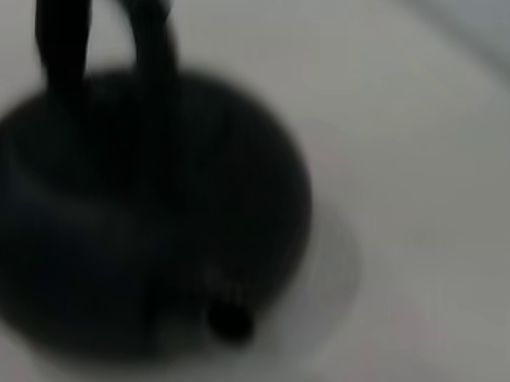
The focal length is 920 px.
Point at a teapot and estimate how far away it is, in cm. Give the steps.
Pixel: (134, 214)
Edge pixels: (7, 114), (308, 230)
Span in pixels = √((308 - 7)² + (230 - 114)²) = 323 px
Physical span ≈ 12.0 cm
Depth = focal length · physical span / span in pixels = 920 · 12.0 / 323 = 34.2 cm
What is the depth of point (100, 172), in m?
0.315
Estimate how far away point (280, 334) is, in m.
0.369
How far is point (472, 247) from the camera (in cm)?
41.1
